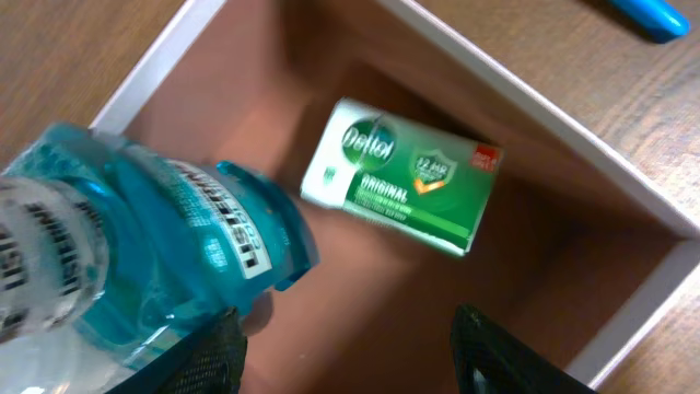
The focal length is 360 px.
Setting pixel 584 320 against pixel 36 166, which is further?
pixel 584 320

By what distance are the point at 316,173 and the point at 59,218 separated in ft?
0.406

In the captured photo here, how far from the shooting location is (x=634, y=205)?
120 millimetres

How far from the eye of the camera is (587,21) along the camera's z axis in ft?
0.653

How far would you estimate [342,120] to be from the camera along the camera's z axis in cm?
18.6

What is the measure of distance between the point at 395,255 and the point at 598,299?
0.336 feet

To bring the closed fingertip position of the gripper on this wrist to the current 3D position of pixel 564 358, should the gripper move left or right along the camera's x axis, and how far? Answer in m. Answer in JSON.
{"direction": "right", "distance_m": 0.078}

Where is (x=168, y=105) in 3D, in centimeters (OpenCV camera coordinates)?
(-8.1, -4.1, 15.8)

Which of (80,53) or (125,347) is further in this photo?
(80,53)

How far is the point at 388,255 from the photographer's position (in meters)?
0.211

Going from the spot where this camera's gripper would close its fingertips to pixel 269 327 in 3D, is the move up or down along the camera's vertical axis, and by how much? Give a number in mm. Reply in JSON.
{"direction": "down", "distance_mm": 47}

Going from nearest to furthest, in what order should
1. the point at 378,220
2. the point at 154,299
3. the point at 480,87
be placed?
the point at 154,299, the point at 480,87, the point at 378,220

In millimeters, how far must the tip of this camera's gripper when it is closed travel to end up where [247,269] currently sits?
46

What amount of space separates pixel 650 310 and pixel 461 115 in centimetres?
10.8

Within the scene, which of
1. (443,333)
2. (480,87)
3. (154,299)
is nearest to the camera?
(154,299)

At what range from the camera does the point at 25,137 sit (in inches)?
9.88

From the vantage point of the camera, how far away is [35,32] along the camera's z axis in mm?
252

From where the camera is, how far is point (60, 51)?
9.79 inches

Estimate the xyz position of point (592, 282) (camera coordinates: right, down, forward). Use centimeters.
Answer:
(10.0, 3.5, 14.6)

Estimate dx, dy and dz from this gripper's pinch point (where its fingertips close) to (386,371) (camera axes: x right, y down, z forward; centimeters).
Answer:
(2.2, 6.8, 11.3)

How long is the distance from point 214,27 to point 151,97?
3.9 centimetres

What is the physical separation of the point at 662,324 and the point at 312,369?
197 mm

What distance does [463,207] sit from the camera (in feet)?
0.559

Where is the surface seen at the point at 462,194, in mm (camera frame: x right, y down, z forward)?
(54, -2, 172)

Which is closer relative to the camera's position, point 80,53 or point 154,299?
point 154,299

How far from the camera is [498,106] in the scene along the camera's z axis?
133 millimetres

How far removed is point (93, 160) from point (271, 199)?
9.6 cm
